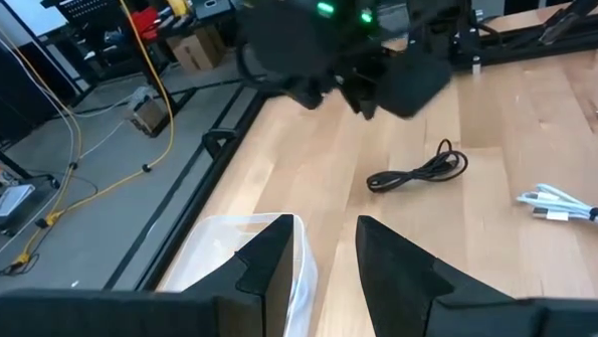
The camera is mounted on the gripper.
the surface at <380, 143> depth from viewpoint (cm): 52.7
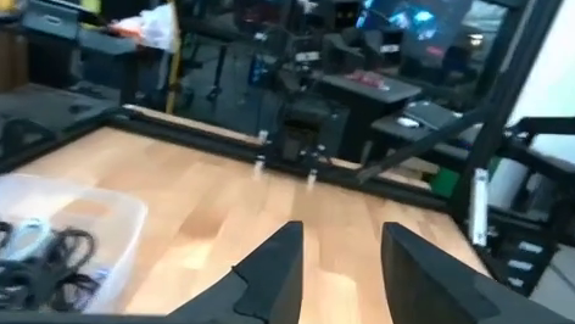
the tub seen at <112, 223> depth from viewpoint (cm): 51.3
